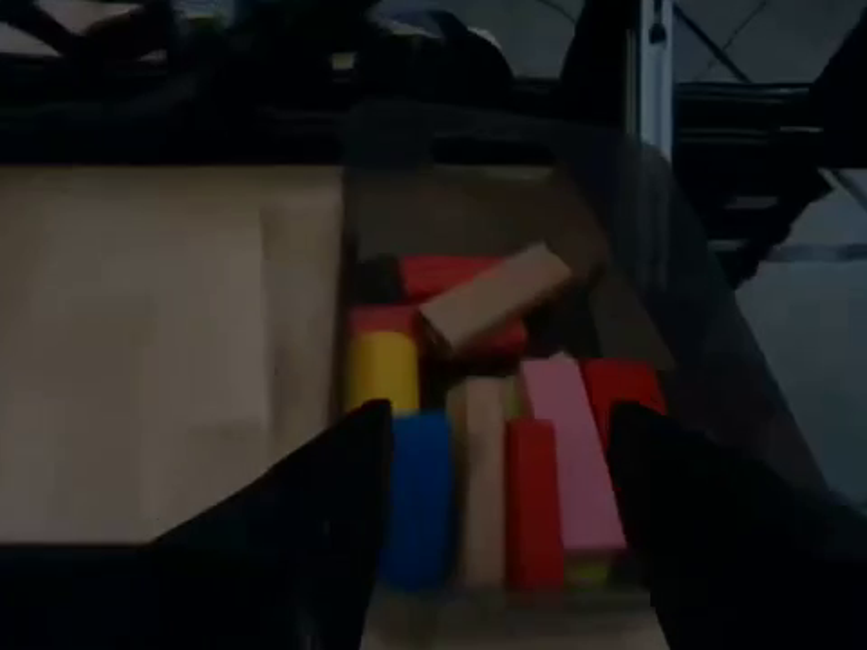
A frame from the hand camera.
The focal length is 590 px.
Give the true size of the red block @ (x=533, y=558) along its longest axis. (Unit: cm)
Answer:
I make the red block @ (x=533, y=558) about 5.1 centimeters.
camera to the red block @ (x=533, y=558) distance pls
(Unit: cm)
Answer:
Close to 16.3 centimeters.
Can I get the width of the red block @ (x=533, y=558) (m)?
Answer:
Probably around 0.016 meters.
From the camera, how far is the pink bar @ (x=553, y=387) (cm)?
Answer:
That's 20.6 centimeters.
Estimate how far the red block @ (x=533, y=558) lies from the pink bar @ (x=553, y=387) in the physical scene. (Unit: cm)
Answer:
Best guess: 6.3 centimeters.
